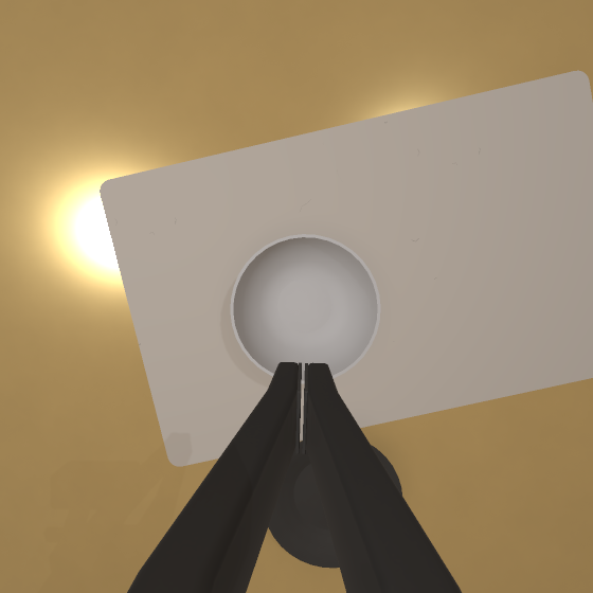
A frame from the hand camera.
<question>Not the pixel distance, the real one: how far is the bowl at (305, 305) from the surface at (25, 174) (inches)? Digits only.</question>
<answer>12.8</answer>
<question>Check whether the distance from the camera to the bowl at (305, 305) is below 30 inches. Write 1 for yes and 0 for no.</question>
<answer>1</answer>
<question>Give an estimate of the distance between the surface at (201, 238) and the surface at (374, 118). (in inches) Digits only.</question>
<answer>8.7</answer>
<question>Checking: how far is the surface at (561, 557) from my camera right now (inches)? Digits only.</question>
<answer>16.5</answer>
